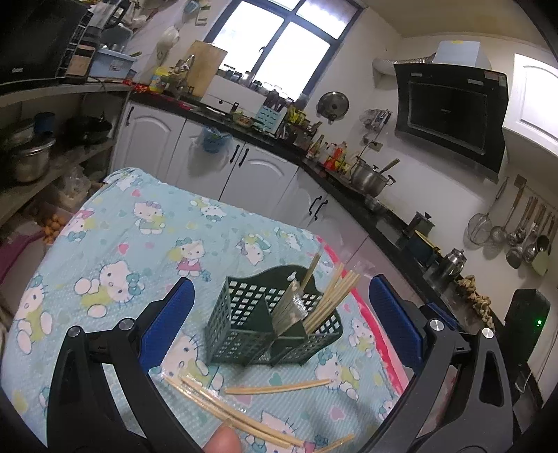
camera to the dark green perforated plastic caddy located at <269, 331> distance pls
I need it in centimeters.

25.1 cm

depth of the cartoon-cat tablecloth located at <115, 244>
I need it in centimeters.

32.7 cm

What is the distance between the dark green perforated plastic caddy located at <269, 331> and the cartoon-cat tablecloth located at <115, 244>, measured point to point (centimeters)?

32.7 cm

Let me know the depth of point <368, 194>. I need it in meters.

1.013 m

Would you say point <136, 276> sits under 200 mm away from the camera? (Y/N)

N

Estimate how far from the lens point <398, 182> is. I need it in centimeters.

135.2 cm

